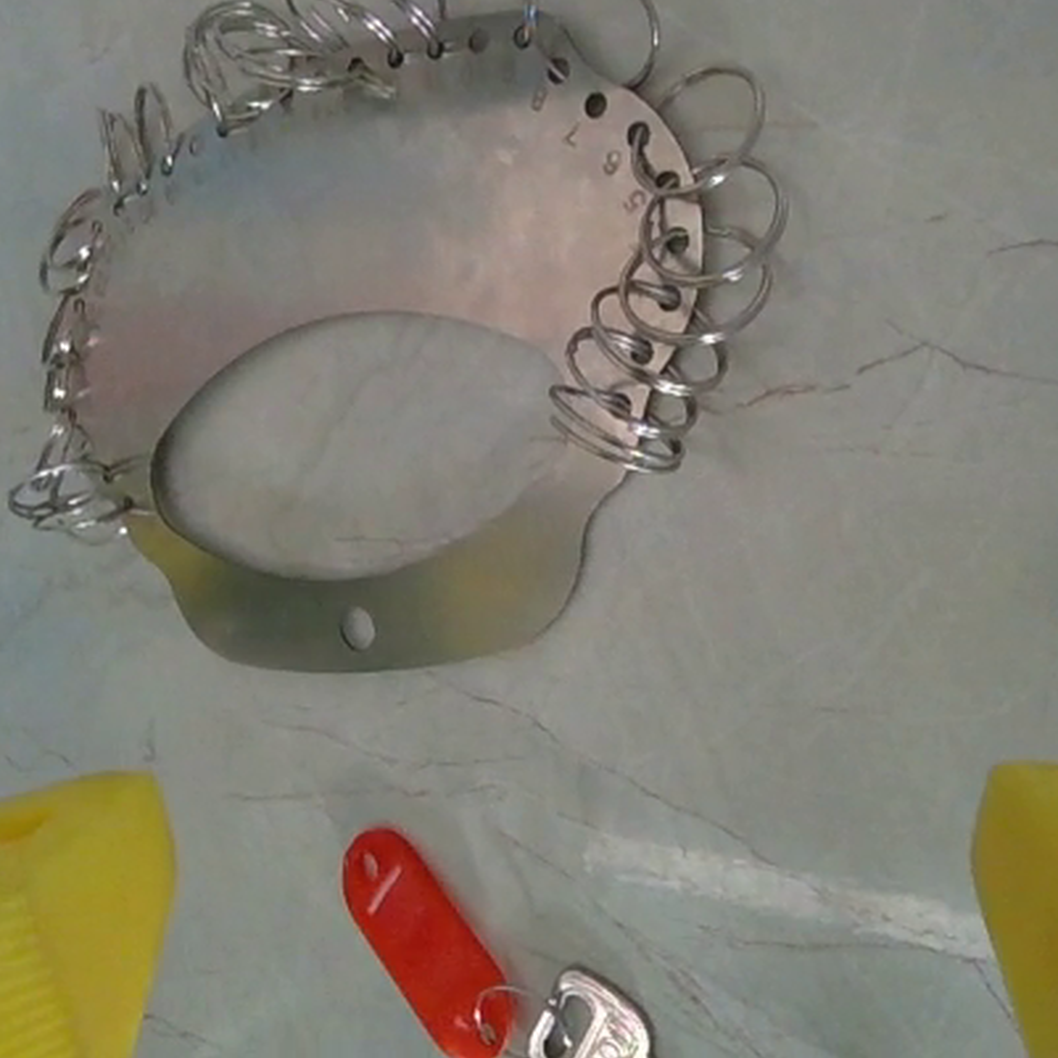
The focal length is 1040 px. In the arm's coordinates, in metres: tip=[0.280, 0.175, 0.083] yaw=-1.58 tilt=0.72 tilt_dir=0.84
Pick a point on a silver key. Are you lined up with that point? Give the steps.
Silver key: at (584, 995)
Where the gripper would land if lowered straight down: (837, 662)
Gap right in the picture: about -0.045 m
Gap up in the picture: about -0.063 m
Picture right, in the arm's axes = (cos(yaw), sin(yaw)) = (cos(-1.58), sin(-1.58)) = (-0.009, -1.000)
Picture up, in the arm's axes = (-sin(yaw), cos(yaw)) = (1.000, -0.009)
Move = gap right * picture right + gap up * picture up = -0.045 * (-0.009, -1.000) + (-0.063) * (1.000, -0.009) = (-0.063, 0.046) m
Goal = tip + move = (0.280, 0.175) + (-0.063, 0.046) = (0.217, 0.221) m
Length of the move = sqrt((-0.063)^2 + 0.046^2) = 0.078 m
Lined up (within 0.02 m)? 0.078 >= 0.02, so no
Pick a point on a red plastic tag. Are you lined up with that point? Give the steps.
Red plastic tag: at (444, 969)
Where the gripper would land if lowered straight down: (837, 662)
Gap right in the picture: about -0.075 m
Gap up in the picture: about -0.067 m
Picture right, in the arm's axes = (cos(yaw), sin(yaw)) = (cos(-1.58), sin(-1.58)) = (-0.009, -1.000)
Picture up, in the arm's axes = (-sin(yaw), cos(yaw)) = (1.000, -0.009)
Move = gap right * picture right + gap up * picture up = -0.075 * (-0.009, -1.000) + (-0.067) * (1.000, -0.009) = (-0.066, 0.076) m
Goal = tip + move = (0.280, 0.175) + (-0.066, 0.076) = (0.214, 0.251) m
Length of the move = sqrt((-0.066)^2 + 0.076^2) = 0.101 m
Lined up (within 0.02 m)? 0.101 >= 0.02, so no
